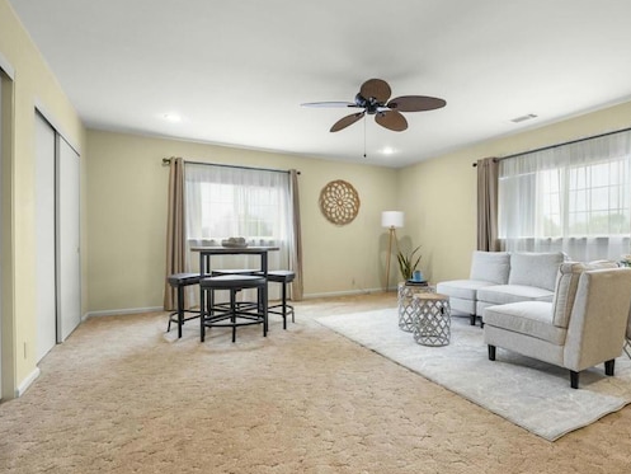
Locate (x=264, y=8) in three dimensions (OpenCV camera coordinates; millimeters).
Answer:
(-310, -1453, 2266)

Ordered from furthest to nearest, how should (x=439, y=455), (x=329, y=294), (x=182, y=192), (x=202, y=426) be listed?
(x=329, y=294)
(x=182, y=192)
(x=202, y=426)
(x=439, y=455)

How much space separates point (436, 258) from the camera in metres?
5.96

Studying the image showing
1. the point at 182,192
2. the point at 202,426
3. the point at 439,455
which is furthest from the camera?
the point at 182,192

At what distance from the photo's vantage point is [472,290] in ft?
13.1

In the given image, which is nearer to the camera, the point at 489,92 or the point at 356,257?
the point at 489,92

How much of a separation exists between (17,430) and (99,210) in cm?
342

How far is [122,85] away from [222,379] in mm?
2887

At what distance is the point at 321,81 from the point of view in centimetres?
323

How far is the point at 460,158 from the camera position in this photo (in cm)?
550

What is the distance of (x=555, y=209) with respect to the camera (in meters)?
4.11

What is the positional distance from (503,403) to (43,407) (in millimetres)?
2759

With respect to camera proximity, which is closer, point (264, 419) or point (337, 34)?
point (264, 419)

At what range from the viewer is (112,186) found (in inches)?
192

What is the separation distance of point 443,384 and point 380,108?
225cm

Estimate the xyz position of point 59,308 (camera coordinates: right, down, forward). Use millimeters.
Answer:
(-2424, 682, 3542)

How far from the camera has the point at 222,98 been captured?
3.72 m

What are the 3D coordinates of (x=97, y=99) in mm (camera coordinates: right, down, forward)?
(-2243, -1423, 3847)

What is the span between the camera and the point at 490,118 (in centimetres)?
410

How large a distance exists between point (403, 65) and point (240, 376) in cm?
280

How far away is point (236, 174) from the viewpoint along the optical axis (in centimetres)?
555

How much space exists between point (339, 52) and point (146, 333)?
338cm

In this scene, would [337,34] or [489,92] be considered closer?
[337,34]
